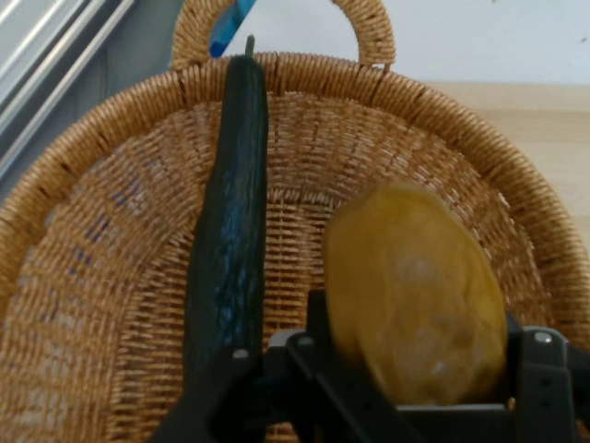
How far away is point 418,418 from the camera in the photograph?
0.109m

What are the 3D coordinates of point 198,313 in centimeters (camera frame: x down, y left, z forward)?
(4.0, 4.2, 24.1)

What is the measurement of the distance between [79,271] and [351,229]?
0.582 feet

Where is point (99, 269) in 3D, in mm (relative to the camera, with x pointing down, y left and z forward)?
(25, 100, 286)

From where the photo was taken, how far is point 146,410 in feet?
0.903

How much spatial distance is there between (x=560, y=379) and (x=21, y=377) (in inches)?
8.95

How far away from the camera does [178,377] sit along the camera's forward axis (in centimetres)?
28.3

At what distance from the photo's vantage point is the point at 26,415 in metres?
0.248

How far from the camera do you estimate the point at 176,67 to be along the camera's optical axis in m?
0.275

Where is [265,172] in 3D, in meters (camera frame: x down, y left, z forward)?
(-0.023, 0.014, 0.263)

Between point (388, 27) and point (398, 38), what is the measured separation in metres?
0.136

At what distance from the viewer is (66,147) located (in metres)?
0.259

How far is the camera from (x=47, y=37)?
41.1cm

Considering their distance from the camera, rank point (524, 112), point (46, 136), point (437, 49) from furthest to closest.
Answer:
point (46, 136)
point (437, 49)
point (524, 112)

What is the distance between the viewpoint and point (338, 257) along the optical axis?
0.150 metres

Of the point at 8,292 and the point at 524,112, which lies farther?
the point at 524,112

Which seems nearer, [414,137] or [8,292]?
[8,292]

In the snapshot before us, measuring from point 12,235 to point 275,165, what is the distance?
0.462 feet

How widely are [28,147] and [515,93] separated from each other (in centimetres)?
35.1

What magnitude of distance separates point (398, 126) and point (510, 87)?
4.62 inches

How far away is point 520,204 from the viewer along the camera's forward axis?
26.2 centimetres

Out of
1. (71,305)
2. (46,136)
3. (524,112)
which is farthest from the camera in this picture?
(46,136)

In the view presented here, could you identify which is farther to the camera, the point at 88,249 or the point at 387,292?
the point at 88,249
